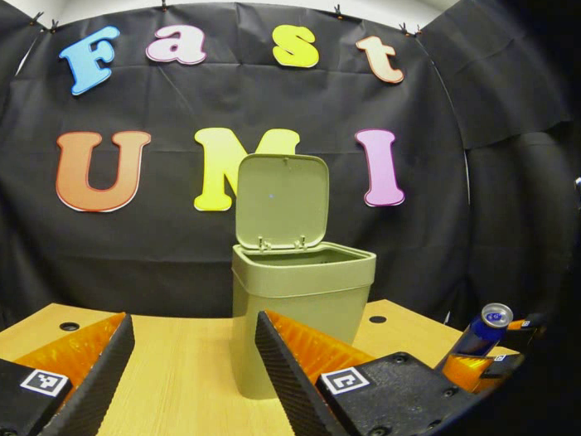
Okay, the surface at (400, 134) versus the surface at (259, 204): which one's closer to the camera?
the surface at (259, 204)
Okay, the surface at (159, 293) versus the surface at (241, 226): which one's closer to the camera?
the surface at (241, 226)
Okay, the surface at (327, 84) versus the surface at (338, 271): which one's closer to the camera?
the surface at (338, 271)
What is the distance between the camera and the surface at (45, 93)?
49.5 cm
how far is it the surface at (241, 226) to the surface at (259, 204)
5.6 cm
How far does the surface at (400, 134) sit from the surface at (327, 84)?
34.3 cm
